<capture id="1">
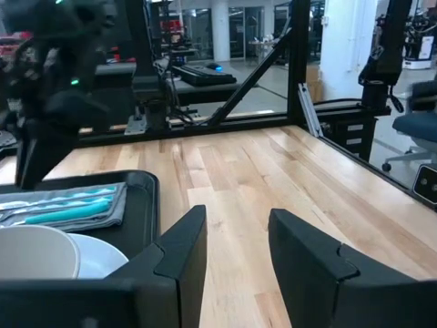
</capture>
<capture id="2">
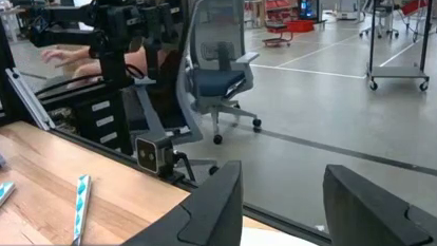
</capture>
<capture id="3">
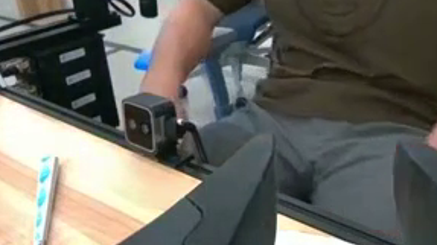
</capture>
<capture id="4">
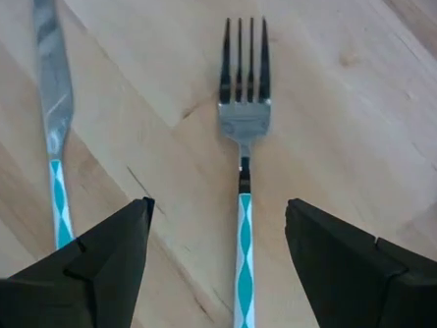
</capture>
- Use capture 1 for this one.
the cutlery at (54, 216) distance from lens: 39.8 cm.
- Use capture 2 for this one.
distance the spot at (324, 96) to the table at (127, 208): 303.0 cm.
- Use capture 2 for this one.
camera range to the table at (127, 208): 41.7 cm.
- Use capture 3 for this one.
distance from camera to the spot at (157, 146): 46.7 cm.
